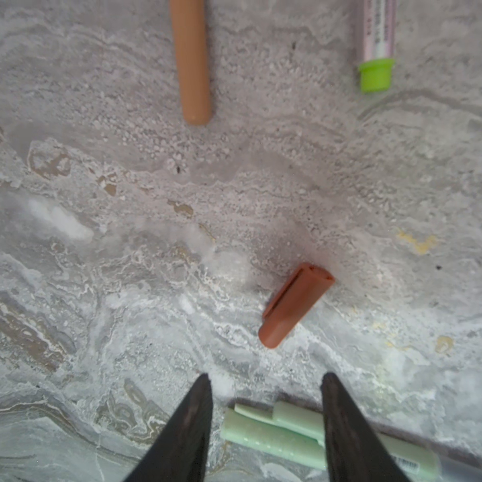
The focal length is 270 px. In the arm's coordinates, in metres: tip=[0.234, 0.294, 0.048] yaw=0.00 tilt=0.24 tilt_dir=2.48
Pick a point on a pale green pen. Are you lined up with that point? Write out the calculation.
Pale green pen: pixel (416, 461)
Where the gripper would land: (274, 337)
Error right in the picture: about 0.069 m
Error up in the picture: about -0.061 m
Picture right, in the arm's axes = (cos(yaw), sin(yaw)) = (cos(0.00), sin(0.00)) = (1.000, 0.000)
Picture up, in the arm's axes = (-sin(yaw), cos(yaw)) = (0.000, 1.000)
Move = error right * picture right + error up * picture up = 0.069 * (1.000, 0.000) + (-0.061) * (0.000, 1.000) = (0.069, -0.061) m
Target = tip + move = (0.234, 0.294) + (0.069, -0.061) = (0.303, 0.233) m
Length of the move = sqrt(0.069^2 + (-0.061)^2) = 0.092 m
Lined up (within 0.02 m)? 0.092 >= 0.02, so no
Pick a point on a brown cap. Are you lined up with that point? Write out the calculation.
Brown cap: pixel (294, 304)
Where the gripper would land: (274, 337)
Error right in the picture: about 0.008 m
Error up in the picture: about 0.017 m
Picture right, in the arm's axes = (cos(yaw), sin(yaw)) = (cos(0.00), sin(0.00)) = (1.000, 0.000)
Picture up, in the arm's axes = (-sin(yaw), cos(yaw)) = (0.000, 1.000)
Move = error right * picture right + error up * picture up = 0.008 * (1.000, 0.000) + 0.017 * (0.000, 1.000) = (0.008, 0.017) m
Target = tip + move = (0.234, 0.294) + (0.008, 0.017) = (0.242, 0.311) m
Length of the move = sqrt(0.008^2 + 0.017^2) = 0.019 m
Lined up (within 0.02 m)? 0.019 < 0.02, so yes
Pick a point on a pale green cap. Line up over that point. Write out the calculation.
Pale green cap: pixel (269, 438)
Where the gripper would land: (274, 337)
Error right in the picture: about -0.002 m
Error up in the picture: about -0.061 m
Picture right, in the arm's axes = (cos(yaw), sin(yaw)) = (cos(0.00), sin(0.00)) = (1.000, 0.000)
Picture up, in the arm's axes = (-sin(yaw), cos(yaw)) = (0.000, 1.000)
Move = error right * picture right + error up * picture up = -0.002 * (1.000, 0.000) + (-0.061) * (0.000, 1.000) = (-0.002, -0.061) m
Target = tip + move = (0.234, 0.294) + (-0.002, -0.061) = (0.232, 0.233) m
Length of the move = sqrt((-0.002)^2 + (-0.061)^2) = 0.061 m
Lined up already (within 0.02 m)? 0.061 >= 0.02, so no
